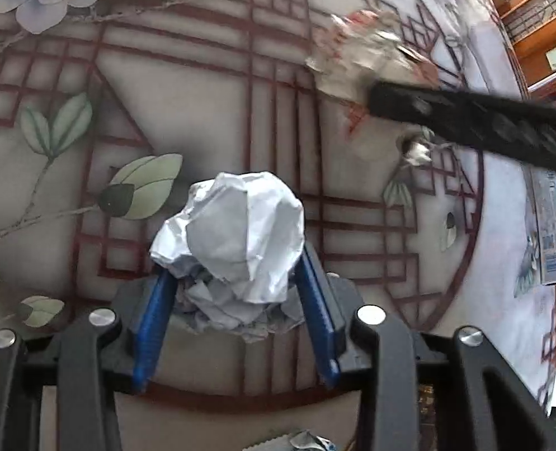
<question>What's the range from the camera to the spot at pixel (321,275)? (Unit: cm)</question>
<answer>Approx. 9.3 cm.</answer>
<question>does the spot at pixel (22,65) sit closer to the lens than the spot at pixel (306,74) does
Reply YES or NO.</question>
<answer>YES.</answer>
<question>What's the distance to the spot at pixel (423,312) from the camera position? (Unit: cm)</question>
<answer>Approx. 21.5 cm.</answer>
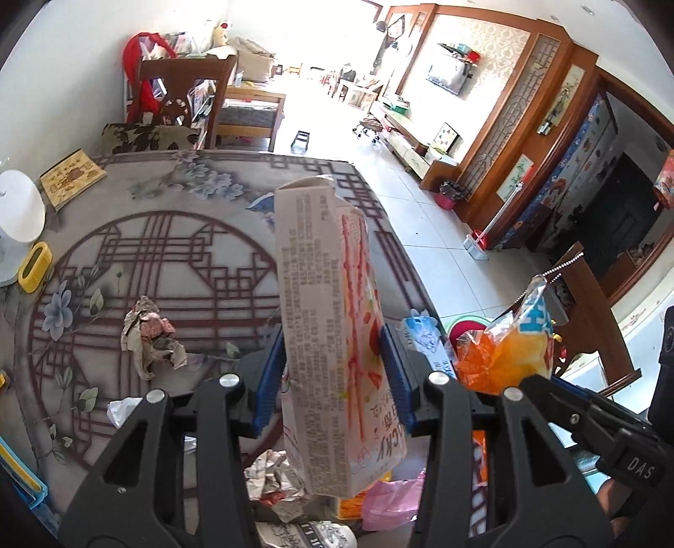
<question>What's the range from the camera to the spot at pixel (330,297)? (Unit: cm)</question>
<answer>Approx. 9.0 cm.</answer>
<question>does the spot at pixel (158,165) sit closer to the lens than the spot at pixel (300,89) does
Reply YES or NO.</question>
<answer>YES.</answer>
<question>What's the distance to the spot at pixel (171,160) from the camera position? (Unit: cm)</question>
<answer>Approx. 47.1 cm.</answer>
